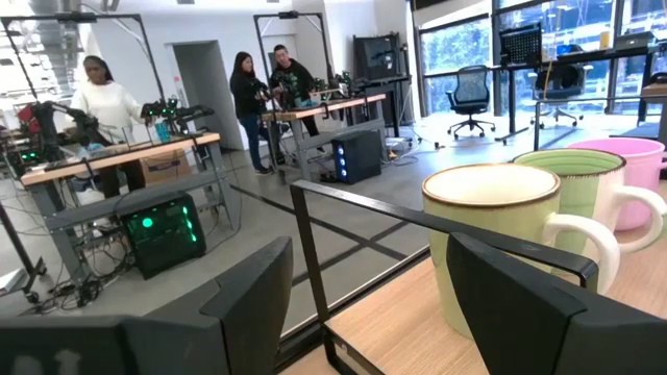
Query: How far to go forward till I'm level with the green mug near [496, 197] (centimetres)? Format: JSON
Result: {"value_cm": 11.9}
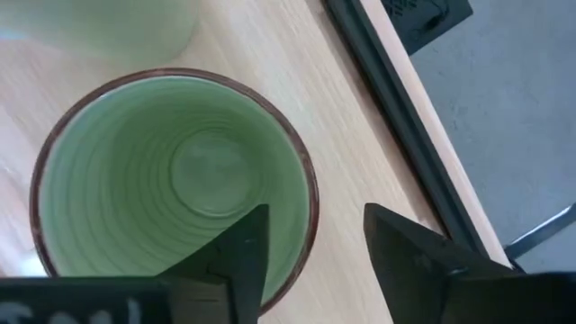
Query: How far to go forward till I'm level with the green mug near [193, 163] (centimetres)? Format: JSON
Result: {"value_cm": 8.0}
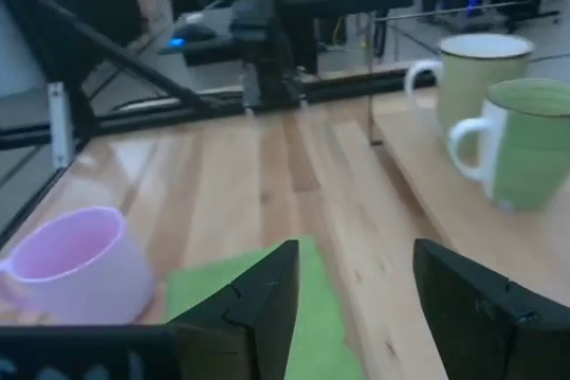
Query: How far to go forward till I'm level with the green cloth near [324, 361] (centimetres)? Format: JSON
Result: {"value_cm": 9.9}
